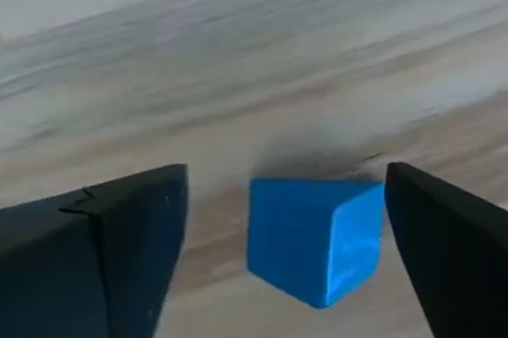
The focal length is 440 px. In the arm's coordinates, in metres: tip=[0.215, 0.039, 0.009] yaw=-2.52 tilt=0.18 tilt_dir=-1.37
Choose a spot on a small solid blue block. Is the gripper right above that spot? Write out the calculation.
Small solid blue block: pixel (313, 217)
Spot straight below the gripper: (276, 159)
Gap right in the image ≈ 0.008 m
Gap up in the image ≈ -0.011 m
Image right, in the arm's axes = (cos(yaw), sin(yaw)) = (cos(-2.52), sin(-2.52)) = (-0.813, -0.582)
Image up, in the arm's axes = (-sin(yaw), cos(yaw)) = (0.582, -0.813)
Move = gap right × image right + gap up × image up = 0.008 × (-0.813, -0.582) + (-0.011) × (0.582, -0.813) = (-0.013, 0.004) m
Goal = tip + move = (0.215, 0.039) + (-0.013, 0.004) = (0.202, 0.043) m
Distance to move = √((-0.013)² + 0.004²) = 0.014 m
Lined up (within 0.02 m)? 0.014 < 0.02, so yes
